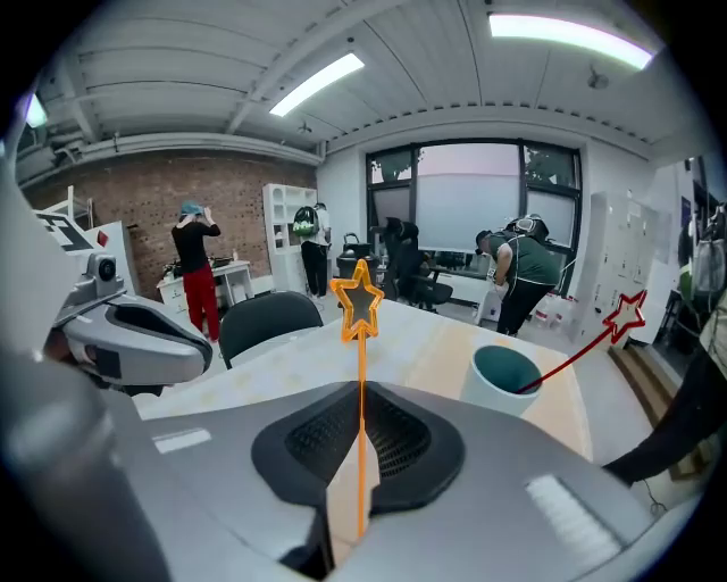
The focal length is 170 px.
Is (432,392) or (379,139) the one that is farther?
(379,139)

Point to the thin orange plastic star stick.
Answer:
[359, 300]

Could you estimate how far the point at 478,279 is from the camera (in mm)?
2442

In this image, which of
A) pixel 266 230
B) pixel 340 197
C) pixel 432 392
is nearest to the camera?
pixel 432 392

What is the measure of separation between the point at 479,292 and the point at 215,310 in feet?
11.367

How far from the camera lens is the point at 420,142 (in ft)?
7.349

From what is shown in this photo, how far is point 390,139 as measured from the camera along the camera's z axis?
2244 mm

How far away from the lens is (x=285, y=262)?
261.9 cm

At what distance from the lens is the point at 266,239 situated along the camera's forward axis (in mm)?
2738

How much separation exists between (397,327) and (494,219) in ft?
9.188

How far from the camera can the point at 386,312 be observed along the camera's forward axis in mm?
545

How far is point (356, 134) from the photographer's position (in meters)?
2.394

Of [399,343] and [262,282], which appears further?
[262,282]

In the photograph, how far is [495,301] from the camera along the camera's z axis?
6.108ft

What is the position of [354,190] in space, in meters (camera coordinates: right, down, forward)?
(-0.155, -1.936, 2.889)

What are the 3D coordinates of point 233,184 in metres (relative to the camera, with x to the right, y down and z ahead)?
(-2.027, -1.721, 2.026)

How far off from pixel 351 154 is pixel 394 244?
234.8 centimetres

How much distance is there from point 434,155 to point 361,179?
1.348 meters
